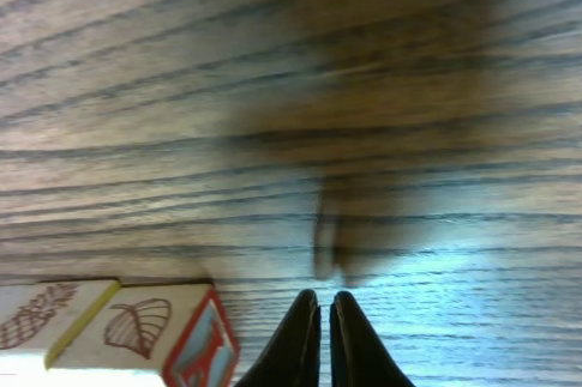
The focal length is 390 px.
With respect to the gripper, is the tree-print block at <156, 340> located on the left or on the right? left
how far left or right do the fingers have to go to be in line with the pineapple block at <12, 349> 0.075 meters left
